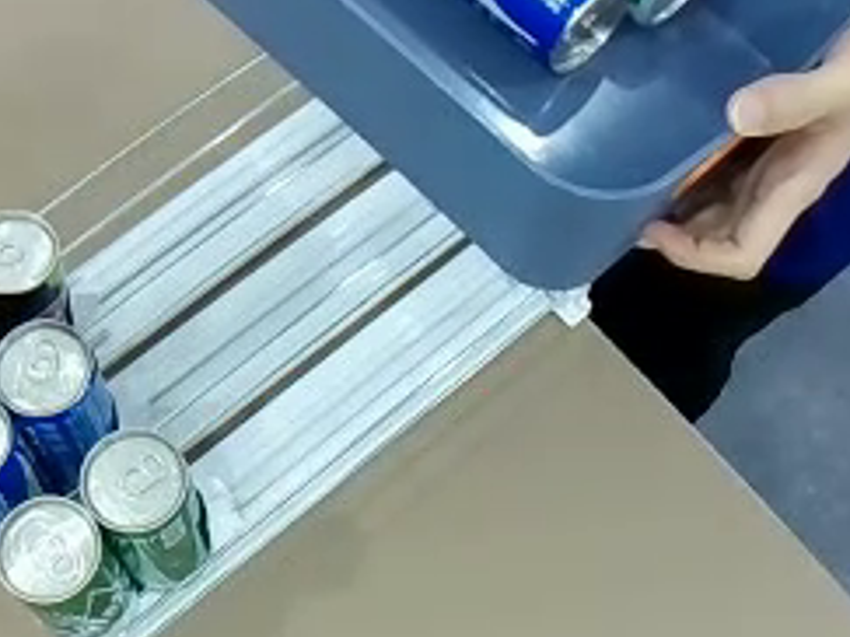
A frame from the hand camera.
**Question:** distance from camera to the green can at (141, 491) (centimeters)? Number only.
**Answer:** 59.1

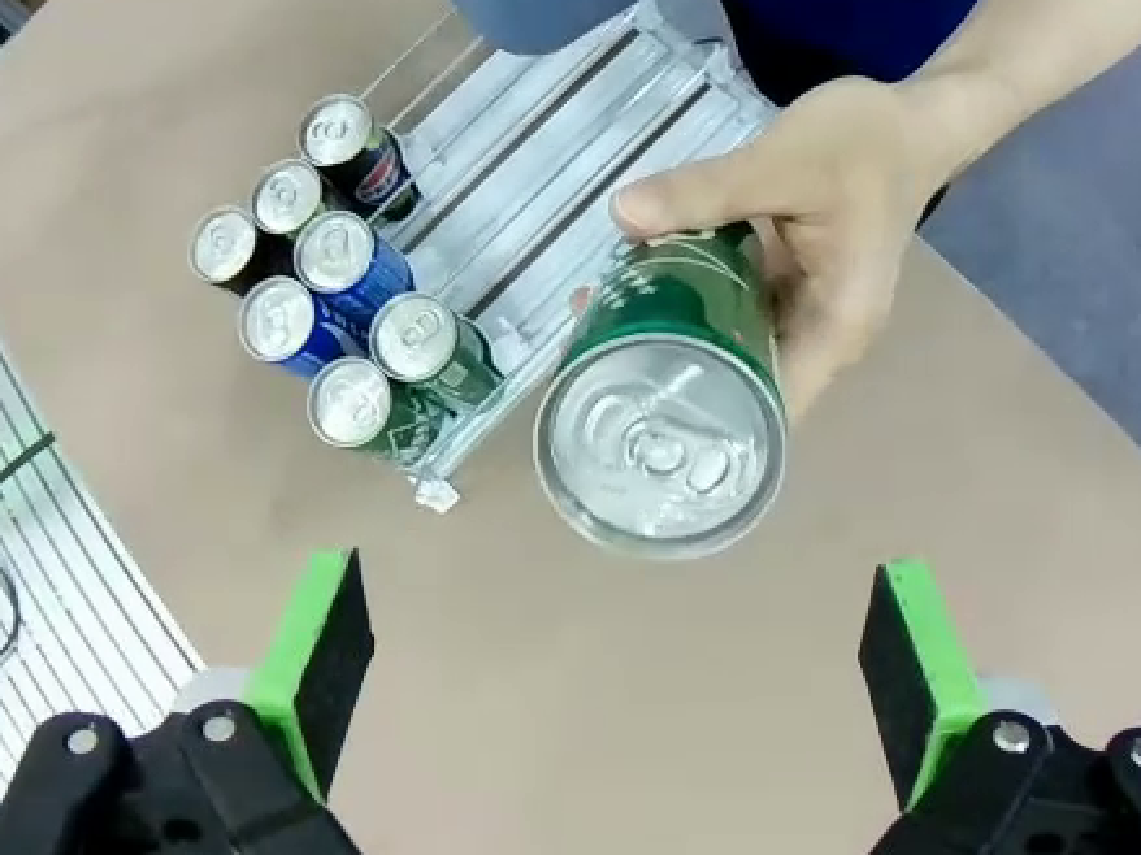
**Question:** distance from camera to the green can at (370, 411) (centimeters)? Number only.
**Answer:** 52.2

